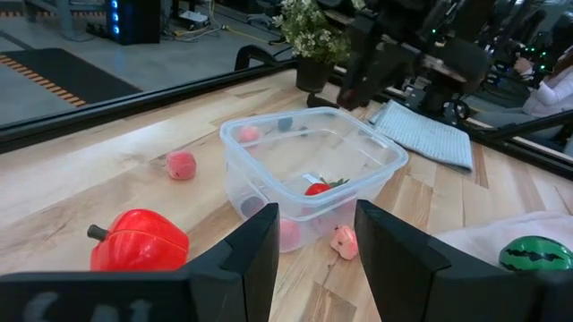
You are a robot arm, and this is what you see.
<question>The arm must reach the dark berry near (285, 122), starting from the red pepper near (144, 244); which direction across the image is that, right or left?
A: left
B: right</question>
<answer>B</answer>
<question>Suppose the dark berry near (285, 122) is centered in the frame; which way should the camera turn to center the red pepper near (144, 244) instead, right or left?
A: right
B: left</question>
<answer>B</answer>
